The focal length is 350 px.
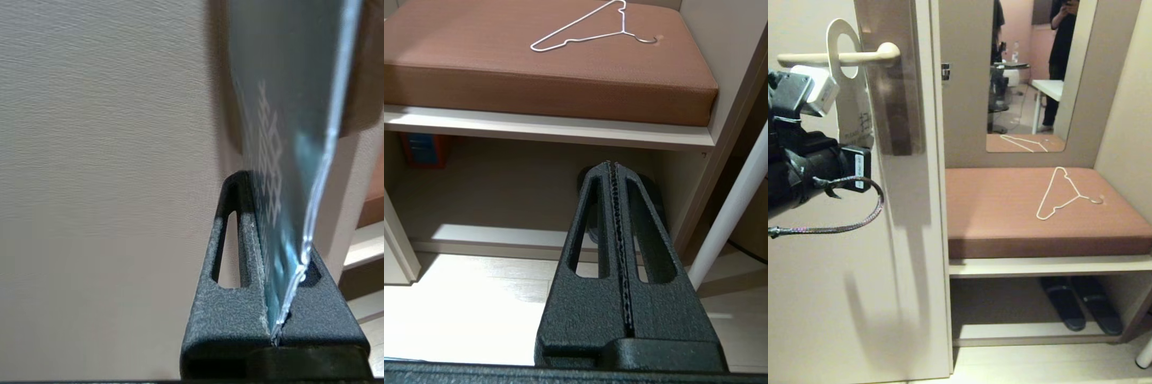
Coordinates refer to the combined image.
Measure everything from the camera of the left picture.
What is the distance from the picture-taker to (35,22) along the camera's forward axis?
125mm

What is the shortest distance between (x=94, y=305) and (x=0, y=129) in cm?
15.8

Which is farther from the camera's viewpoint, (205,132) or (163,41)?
(205,132)

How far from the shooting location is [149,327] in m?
0.313

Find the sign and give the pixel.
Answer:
(288,175)

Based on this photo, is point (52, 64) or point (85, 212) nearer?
point (52, 64)

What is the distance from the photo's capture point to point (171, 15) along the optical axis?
0.433 ft

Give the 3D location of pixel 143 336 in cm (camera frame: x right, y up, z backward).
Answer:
(-4.4, -13.3, -32.2)

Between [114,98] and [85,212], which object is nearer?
[114,98]

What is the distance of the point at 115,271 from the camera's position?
24.0cm

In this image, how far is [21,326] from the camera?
25.5 centimetres

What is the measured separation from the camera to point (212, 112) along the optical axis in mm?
165

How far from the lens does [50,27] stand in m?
0.127

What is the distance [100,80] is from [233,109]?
0.061 m

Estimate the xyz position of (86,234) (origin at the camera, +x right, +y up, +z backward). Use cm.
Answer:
(-6.1, -2.5, -20.7)

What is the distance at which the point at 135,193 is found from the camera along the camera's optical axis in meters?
0.194

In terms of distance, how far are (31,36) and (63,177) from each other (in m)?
0.067
